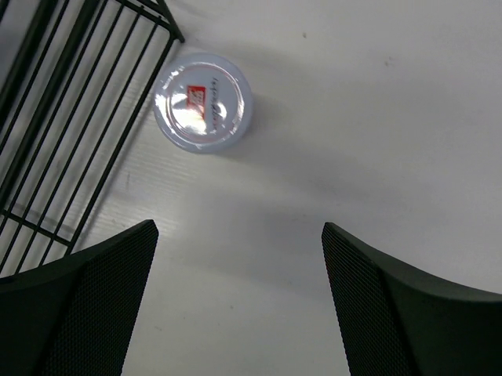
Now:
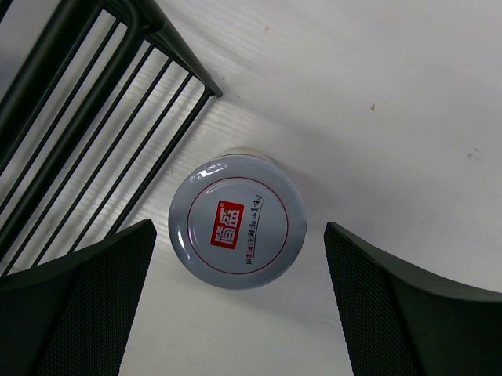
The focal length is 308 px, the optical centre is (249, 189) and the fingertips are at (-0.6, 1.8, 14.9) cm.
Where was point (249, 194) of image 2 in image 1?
[207, 77]
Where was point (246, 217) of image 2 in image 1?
[208, 95]
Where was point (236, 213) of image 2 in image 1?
[200, 93]
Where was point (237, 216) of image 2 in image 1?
[201, 96]
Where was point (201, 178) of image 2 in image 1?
[171, 80]
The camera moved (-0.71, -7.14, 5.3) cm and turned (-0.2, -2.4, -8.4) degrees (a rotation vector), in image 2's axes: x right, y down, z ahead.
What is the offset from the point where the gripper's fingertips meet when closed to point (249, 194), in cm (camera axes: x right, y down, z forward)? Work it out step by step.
Match in image 1: (207, 77)
Lens distortion: small
Without the rotation = (207, 77) rotated by (0.2, 2.4, 8.4) degrees = (237, 72)
Shift in y = 72 − 194 = -122 px
Pixels from centre = 72 − 189 = -117 px
Depth = (focal length × move down − pixels from centre × move ahead) ÷ shift = (308 × (-7.14) − (-117) × 5.3) ÷ (-122) = (-2199.12 − (-620.1)) ÷ (-122) = -1579.02 ÷ (-122) = 12.9 cm
Right of the camera = (x − centre x) × depth ÷ focal length = (249 − 249) × 12.9 ÷ 308 = 0.0 cm
Down from the camera = (y − centre y) × depth ÷ focal length = (194 − 189) × 12.9 ÷ 308 = 0.2 cm
From the fingertips = (right, down, depth) − fingertips = (0.0, 0.2, 12.9) − (-0.6, 1.8, 14.9) = (0.6, -1.6, -2.0) cm
If I closed now, would that point be between the fingertips? no
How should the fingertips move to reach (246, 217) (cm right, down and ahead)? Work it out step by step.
Match in image 1: (208, 95)
Lens distortion: small
Without the rotation = (208, 95) rotated by (0.2, 2.4, 8.4) degrees = (235, 90)
Shift in y = 90 − 217 = -127 px
Pixels from centre = 90 − 189 = -99 px
Depth = (focal length × move down − pixels from centre × move ahead) ÷ shift = (308 × (-7.14) − (-99) × 5.3) ÷ (-127) = (-2199.12 − (-524.7)) ÷ (-127) = -1674.42 ÷ (-127) = 13.2 cm
Right of the camera = (x − centre x) × depth ÷ focal length = (246 − 249) × 13.2 ÷ 308 = -0.1 cm
Down from the camera = (y − centre y) × depth ÷ focal length = (217 − 189) × 13.2 ÷ 308 = 1.2 cm
From the fingertips = (right, down, depth) − fingertips = (-0.1, 1.2, 13.2) − (-0.6, 1.8, 14.9) = (0.5, -0.6, -1.7) cm
If I closed now, would that point be between the fingertips? maybe
